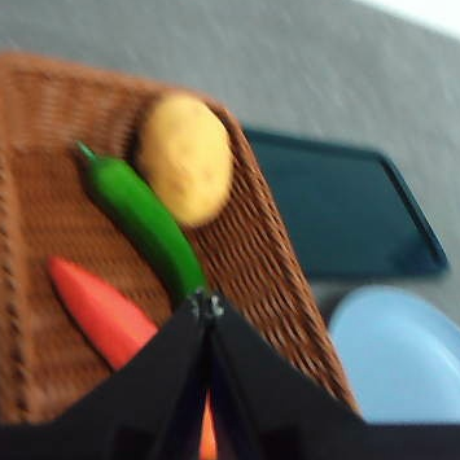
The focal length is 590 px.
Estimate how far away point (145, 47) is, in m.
0.56
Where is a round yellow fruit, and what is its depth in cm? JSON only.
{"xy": [185, 158], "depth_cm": 38.1}
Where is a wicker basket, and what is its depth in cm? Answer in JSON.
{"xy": [14, 268], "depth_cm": 27.6}
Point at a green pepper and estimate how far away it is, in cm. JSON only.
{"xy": [147, 222], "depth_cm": 37.1}
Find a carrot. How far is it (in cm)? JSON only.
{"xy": [105, 310], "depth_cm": 32.0}
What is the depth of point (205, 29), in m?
0.65
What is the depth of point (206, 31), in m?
0.64
